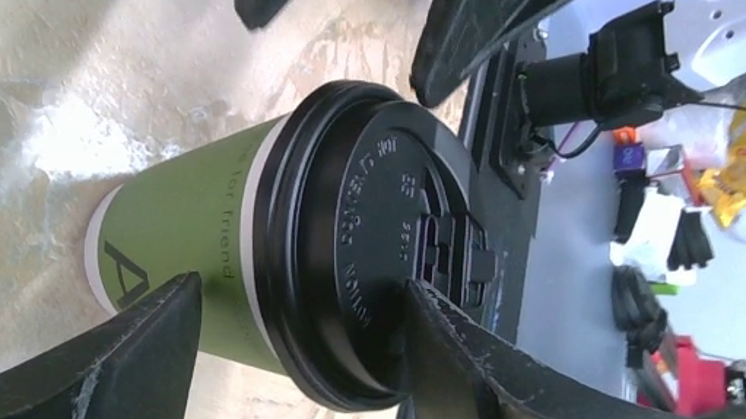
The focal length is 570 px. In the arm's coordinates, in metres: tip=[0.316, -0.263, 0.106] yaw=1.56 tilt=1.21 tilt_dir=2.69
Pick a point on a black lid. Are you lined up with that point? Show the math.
Black lid: at (367, 180)
Where the gripper would land if it went straight down: (300, 289)
Gap right in the image ~ 0.000 m
Gap up in the image ~ 0.026 m
Image right, in the arm's axes = (cos(yaw), sin(yaw)) = (cos(1.56), sin(1.56)) = (0.011, 1.000)
Image up, in the arm's axes = (-sin(yaw), cos(yaw)) = (-1.000, 0.011)
Move = gap right * image right + gap up * image up = 0.000 * (0.011, 1.000) + 0.026 * (-1.000, 0.011) = (-0.026, 0.000) m
Target = tip + move = (0.316, -0.263) + (-0.026, 0.000) = (0.290, -0.263) m
Length of the move = sqrt((-0.026)**2 + 0.000**2) = 0.026 m
Lined up (within 0.02 m)? 0.026 >= 0.02, so no
